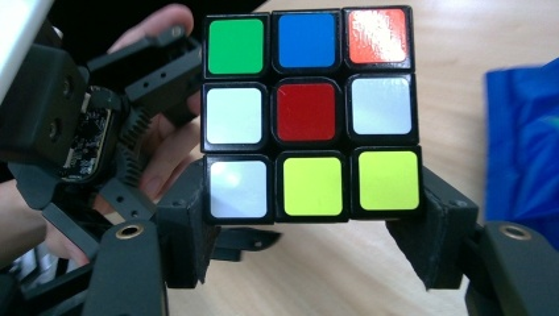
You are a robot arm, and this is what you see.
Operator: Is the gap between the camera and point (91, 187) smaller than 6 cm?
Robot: No.
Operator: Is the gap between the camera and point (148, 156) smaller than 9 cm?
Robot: No.
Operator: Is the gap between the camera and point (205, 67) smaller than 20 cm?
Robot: Yes.
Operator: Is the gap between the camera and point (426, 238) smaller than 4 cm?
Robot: No.
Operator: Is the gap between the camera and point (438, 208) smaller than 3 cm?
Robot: No.
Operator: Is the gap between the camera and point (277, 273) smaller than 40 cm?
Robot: Yes.
